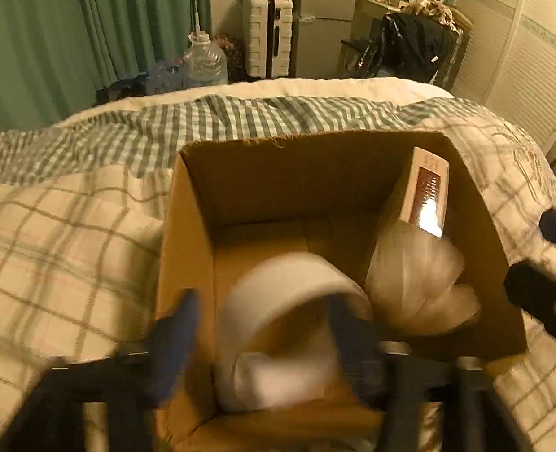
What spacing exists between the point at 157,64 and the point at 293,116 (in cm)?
182.9

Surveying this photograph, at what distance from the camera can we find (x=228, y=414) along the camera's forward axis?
0.544 feet

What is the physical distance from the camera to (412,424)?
0.045 meters

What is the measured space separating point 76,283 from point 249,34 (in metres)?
1.724

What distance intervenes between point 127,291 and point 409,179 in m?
0.228

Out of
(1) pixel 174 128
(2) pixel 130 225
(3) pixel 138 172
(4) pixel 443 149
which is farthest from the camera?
(1) pixel 174 128

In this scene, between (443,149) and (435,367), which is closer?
(435,367)

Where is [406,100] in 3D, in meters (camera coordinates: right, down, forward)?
(0.312, -0.298, 0.564)

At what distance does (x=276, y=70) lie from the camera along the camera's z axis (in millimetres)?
1644

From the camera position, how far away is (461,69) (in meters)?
1.824

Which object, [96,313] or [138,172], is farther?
[138,172]

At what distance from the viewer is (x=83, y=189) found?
0.760 feet

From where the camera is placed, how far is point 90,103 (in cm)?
144.0

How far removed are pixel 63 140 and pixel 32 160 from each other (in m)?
0.062

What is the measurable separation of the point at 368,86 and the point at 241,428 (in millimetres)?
692

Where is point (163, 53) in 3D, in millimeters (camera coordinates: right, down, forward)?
(-839, -1297, 1648)

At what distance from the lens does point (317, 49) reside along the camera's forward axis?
1580 millimetres

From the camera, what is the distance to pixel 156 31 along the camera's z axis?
1.503 metres

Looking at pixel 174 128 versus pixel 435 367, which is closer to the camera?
pixel 435 367

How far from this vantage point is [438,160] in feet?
0.574

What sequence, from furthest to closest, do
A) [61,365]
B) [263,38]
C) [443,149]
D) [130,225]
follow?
[263,38]
[130,225]
[443,149]
[61,365]

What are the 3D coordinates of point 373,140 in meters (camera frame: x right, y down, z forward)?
(0.072, -0.064, 0.192)

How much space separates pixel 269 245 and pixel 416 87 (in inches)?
26.14
